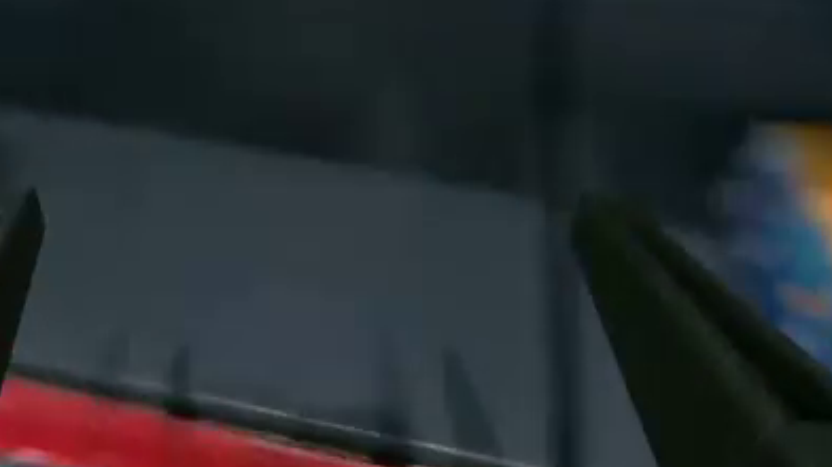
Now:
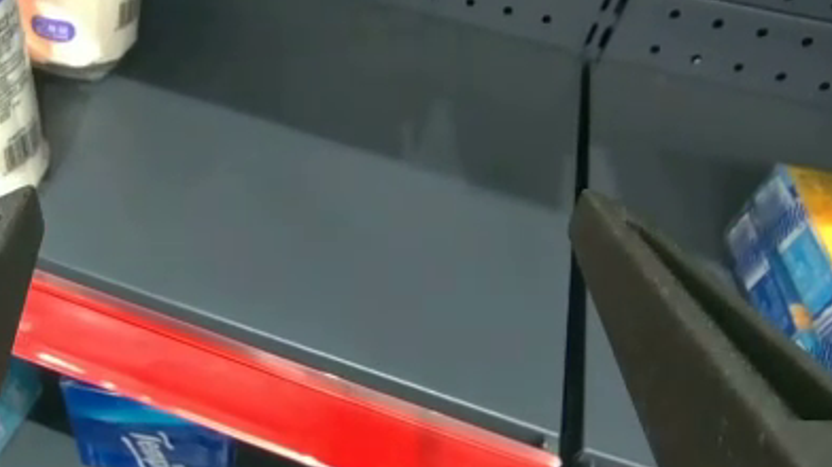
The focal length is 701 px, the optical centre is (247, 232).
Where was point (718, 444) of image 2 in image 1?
on the gripper
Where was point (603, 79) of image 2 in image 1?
[567, 22]
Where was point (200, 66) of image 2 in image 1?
[124, 81]
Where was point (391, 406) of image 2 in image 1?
out of view
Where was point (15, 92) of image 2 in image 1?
out of view
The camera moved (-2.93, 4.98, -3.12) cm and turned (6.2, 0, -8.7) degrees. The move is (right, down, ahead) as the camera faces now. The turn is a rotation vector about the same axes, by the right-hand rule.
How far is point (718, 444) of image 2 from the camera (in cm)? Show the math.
Match in image 1: it moves with the camera, so can't triangulate
Depth ≈ 8.5 cm
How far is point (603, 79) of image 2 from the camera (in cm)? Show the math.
Match in image 1: (567, 22)
Lens distortion: small
With the camera's turn undone = (567, 22) rotated by (-6.2, 0, 8.7) degrees = (582, 151)
Disparity in y = 151 - 79 = 72 px
Pixels from centre = 151 - 232 = -81 px
Depth = (focal length × move down - pixels from centre × move ahead) / disparity = (701 × 4.98 - (-81) × (-3.12)) / 72 = (3490.98 - 252.72) / 72 = 3238.26 / 72 = 45.0 cm
